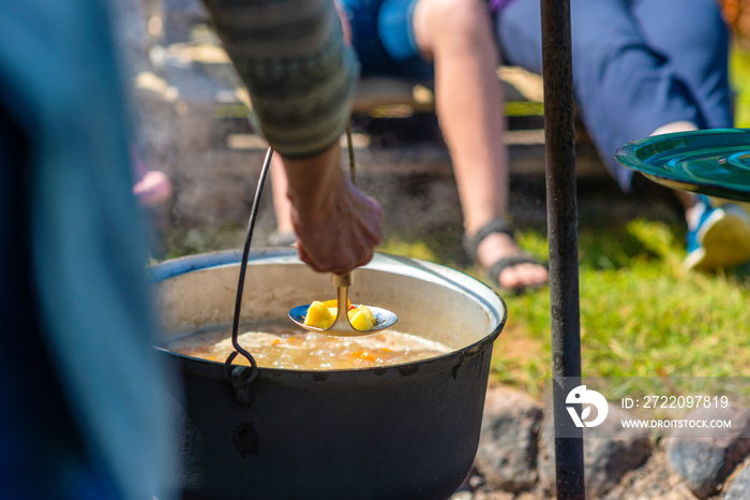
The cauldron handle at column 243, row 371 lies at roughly 3.8 feet from the camera.
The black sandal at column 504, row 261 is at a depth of 7.0 feet.
